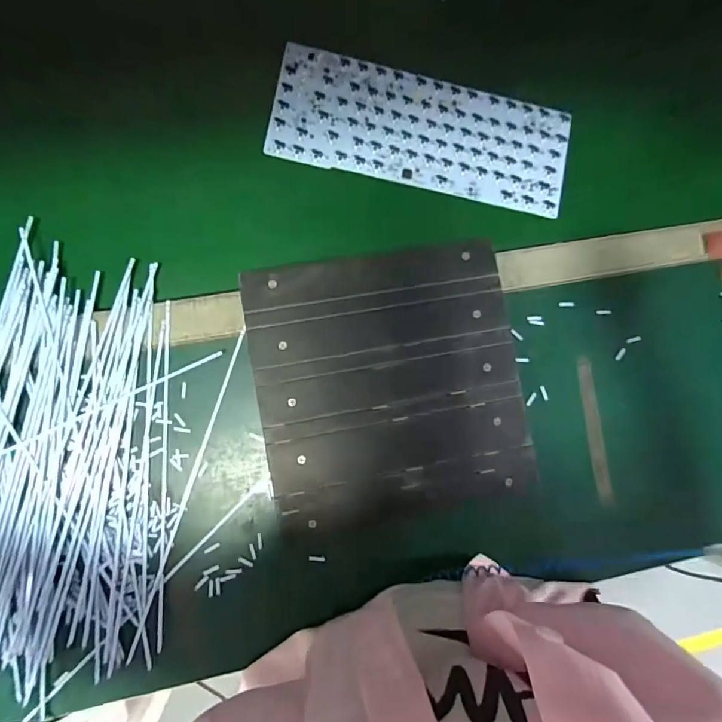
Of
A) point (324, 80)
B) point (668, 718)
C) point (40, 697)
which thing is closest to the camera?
point (668, 718)

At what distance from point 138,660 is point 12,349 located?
0.29m

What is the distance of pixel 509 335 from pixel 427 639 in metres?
0.28

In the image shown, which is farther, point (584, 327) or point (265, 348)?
point (584, 327)

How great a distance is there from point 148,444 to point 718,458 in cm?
53.4

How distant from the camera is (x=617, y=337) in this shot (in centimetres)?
46.7

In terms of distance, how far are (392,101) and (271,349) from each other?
0.954ft

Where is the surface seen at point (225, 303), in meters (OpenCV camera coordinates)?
(-0.128, -0.054, 0.417)

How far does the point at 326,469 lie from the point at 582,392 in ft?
0.89

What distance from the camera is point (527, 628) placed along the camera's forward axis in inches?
7.69

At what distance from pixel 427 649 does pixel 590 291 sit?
379mm

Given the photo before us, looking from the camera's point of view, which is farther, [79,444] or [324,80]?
[324,80]

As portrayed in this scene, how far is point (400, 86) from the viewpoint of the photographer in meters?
0.47

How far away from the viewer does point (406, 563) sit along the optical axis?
41.7cm

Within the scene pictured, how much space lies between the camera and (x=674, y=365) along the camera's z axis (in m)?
0.45

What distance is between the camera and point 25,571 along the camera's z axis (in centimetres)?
37.8

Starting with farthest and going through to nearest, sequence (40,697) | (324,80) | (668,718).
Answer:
1. (324,80)
2. (40,697)
3. (668,718)

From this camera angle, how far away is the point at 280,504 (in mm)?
397

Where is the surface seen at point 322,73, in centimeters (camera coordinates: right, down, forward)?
(-4.0, -29.6, 45.6)

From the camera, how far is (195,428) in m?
0.41

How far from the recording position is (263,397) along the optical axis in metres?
0.40

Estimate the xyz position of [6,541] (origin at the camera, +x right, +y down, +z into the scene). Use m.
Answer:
(-0.304, 0.155, 0.379)

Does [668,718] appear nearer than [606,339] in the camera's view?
Yes
